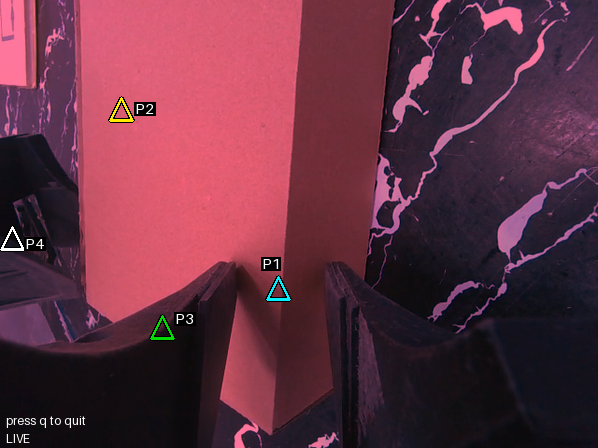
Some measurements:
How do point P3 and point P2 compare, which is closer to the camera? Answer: Of point P3 and point P2, the one in front from the camera's view is point P3.
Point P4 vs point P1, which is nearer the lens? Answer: Depth-wise, of point P4 and point P1, the nearer is point P1.
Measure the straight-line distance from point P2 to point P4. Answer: The direct distance between point P2 and point P4 works out to 20.8 cm.
